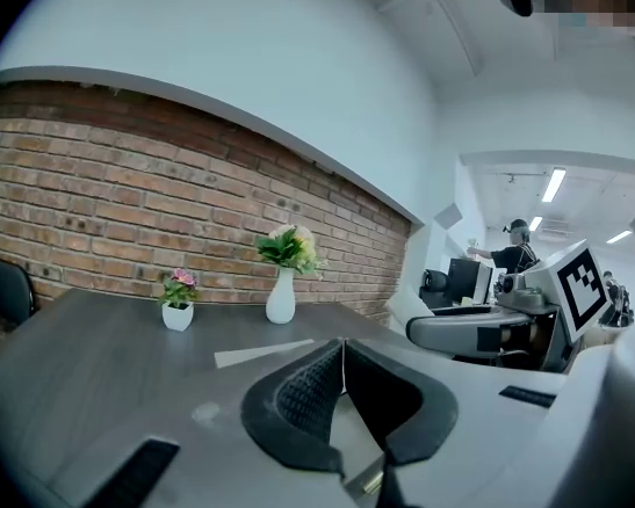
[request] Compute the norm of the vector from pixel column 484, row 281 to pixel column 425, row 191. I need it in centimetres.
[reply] 133.7cm.
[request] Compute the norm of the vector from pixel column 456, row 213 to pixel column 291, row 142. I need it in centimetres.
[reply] 143.0cm.
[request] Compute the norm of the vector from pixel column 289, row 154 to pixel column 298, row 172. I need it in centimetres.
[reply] 8.5cm.
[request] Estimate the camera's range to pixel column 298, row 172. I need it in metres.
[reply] 0.739m.
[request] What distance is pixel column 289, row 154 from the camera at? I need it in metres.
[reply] 0.700m.
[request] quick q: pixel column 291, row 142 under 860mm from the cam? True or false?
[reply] True.
